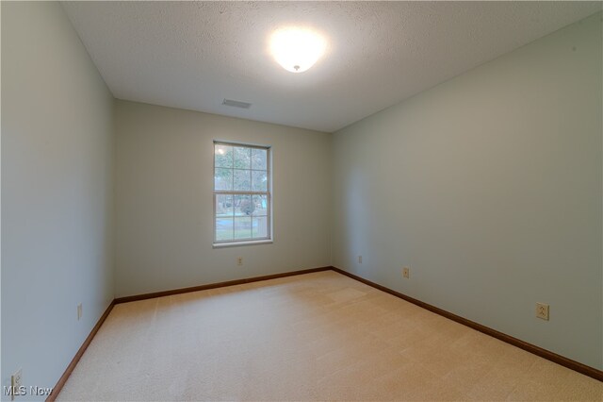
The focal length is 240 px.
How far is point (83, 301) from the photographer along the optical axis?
1.95m

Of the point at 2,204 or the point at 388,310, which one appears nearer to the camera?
the point at 2,204

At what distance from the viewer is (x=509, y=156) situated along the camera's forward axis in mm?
2090

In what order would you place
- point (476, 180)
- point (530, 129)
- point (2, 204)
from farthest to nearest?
point (476, 180), point (530, 129), point (2, 204)

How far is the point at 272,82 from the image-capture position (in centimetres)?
256

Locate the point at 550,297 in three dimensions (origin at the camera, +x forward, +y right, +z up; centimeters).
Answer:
(186, 190, -74)

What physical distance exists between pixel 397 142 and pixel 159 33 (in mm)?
2674

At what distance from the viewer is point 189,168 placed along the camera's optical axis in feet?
10.8

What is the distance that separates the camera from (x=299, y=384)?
1589 mm

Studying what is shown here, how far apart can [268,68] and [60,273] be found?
87.6 inches

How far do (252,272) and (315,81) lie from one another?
2.74 meters

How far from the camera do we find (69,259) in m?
1.71

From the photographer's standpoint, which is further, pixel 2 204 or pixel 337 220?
pixel 337 220

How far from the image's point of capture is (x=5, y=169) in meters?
1.07

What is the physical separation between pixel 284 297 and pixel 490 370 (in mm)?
2038

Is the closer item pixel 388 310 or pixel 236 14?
pixel 236 14

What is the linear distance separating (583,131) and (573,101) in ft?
0.78

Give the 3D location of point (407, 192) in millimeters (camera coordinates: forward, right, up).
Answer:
(2996, 1301, 110)

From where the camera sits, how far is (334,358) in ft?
6.08

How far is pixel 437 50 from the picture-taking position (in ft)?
6.68

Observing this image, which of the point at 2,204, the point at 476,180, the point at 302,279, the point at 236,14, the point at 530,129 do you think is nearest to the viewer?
the point at 2,204

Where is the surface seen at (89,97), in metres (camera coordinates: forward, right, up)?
(2.08, -1.81, 0.88)

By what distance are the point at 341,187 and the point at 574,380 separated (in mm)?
3117
